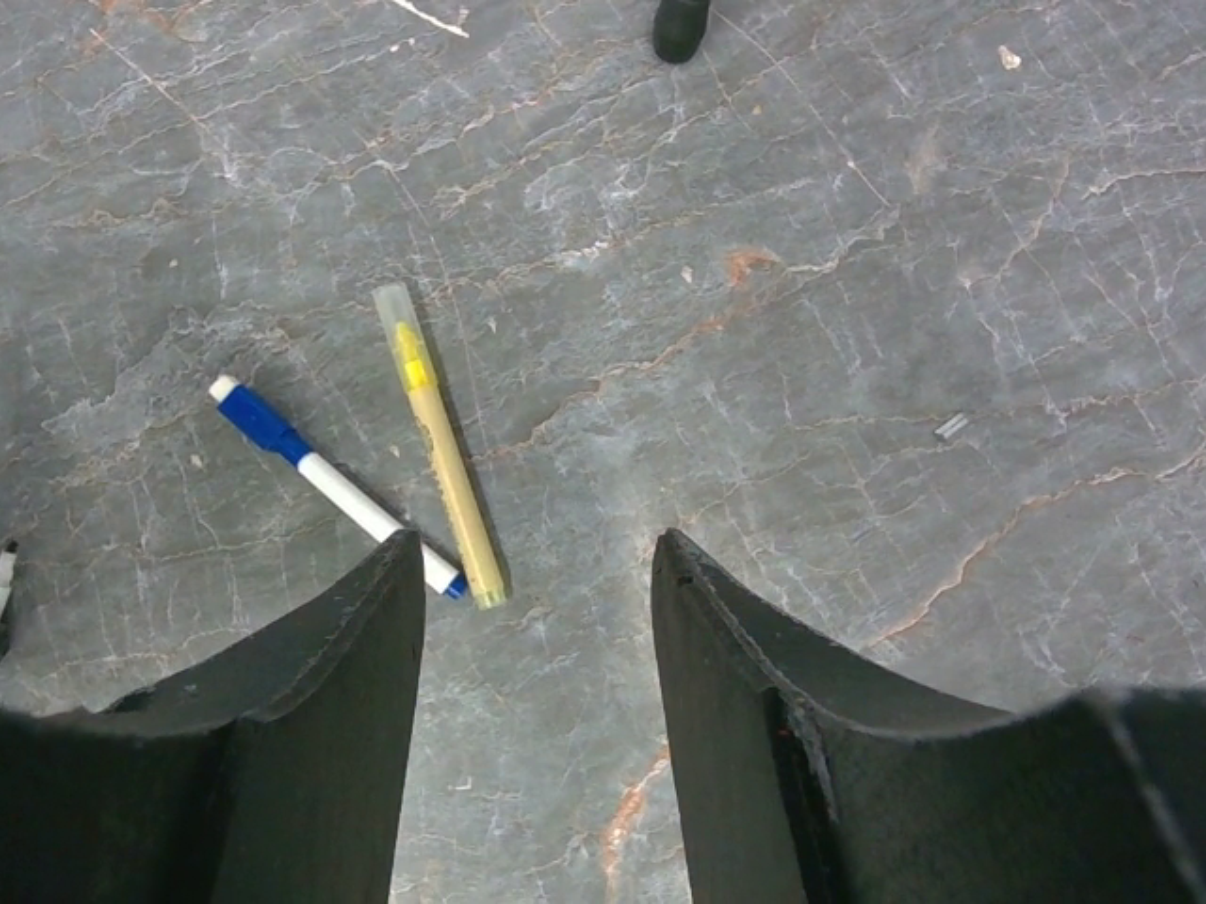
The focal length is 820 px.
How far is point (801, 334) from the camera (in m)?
0.29
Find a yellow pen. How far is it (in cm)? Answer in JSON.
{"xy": [419, 377], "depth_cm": 28.6}
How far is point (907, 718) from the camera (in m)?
0.07
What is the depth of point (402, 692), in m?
0.12
